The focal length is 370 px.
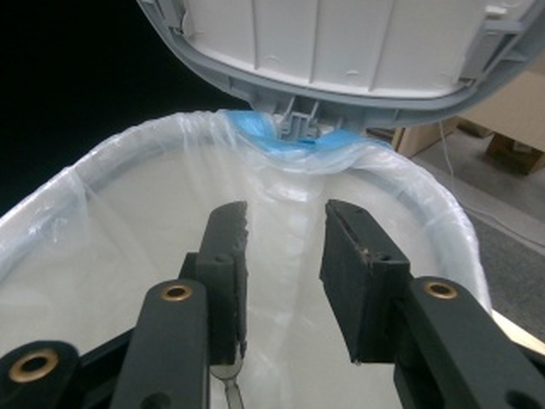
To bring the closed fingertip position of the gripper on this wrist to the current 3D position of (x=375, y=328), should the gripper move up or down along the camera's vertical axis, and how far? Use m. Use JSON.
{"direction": "down", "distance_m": 0.020}

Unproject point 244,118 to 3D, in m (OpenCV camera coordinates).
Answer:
(-0.017, -0.051, 0.219)

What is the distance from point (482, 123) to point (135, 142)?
152.7 centimetres

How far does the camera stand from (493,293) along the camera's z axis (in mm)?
1274

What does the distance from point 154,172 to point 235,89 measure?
71mm

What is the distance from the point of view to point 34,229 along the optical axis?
0.15 meters

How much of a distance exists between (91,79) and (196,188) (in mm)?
361

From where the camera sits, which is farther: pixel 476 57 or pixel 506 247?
pixel 506 247

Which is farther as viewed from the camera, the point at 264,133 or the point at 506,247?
the point at 506,247

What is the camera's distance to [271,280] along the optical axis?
28.2 centimetres

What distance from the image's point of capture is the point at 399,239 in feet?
0.69

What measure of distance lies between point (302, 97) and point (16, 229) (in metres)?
0.16

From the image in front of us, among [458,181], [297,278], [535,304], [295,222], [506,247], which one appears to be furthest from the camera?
[458,181]

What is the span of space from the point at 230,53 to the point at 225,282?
166 mm

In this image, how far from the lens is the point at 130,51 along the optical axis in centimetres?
50.3

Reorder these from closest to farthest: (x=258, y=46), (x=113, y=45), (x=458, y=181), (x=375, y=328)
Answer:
1. (x=375, y=328)
2. (x=258, y=46)
3. (x=113, y=45)
4. (x=458, y=181)

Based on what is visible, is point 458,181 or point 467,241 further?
point 458,181

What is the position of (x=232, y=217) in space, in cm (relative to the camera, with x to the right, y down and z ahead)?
(-1.0, 0.3, 9.5)

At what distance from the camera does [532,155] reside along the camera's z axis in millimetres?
1752

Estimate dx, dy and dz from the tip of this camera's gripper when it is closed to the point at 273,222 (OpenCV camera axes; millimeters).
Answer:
(-2, 5, 135)

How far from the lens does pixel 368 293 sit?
0.08 meters

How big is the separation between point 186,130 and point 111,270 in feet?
0.32

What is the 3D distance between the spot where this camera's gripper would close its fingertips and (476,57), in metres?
0.11

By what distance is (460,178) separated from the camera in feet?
5.67

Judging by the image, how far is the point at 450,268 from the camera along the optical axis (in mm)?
158

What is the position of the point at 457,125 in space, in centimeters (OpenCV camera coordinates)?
(96.3, -41.4, 198.5)

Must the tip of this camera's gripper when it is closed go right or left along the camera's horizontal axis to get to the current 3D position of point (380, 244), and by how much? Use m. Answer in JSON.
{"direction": "right", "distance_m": 0.021}
